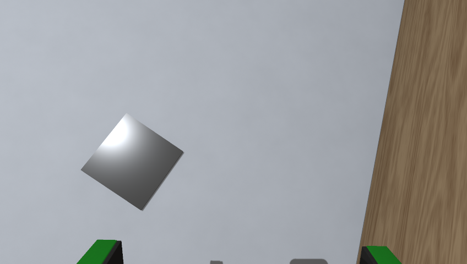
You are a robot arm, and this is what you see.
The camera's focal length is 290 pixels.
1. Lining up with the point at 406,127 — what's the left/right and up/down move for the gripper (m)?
0.207 m to the right and 0.008 m up
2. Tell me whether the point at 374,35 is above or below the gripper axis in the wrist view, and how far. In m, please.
0.123 m up
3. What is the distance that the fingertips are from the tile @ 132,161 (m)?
0.233 m
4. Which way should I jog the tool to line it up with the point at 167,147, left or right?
Left
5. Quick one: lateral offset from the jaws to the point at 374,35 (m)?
0.200 m to the right
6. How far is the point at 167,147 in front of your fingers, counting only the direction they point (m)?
0.210 m
